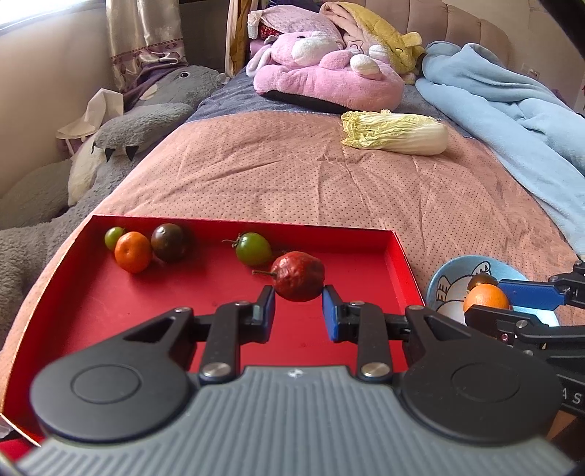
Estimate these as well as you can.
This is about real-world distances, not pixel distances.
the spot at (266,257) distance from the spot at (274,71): 497 mm
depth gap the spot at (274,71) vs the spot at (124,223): 313 mm
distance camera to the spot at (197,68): 1122 mm
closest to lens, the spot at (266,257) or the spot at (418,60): The spot at (266,257)
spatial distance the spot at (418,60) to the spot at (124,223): 1349 mm
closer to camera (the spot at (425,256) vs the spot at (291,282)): The spot at (291,282)
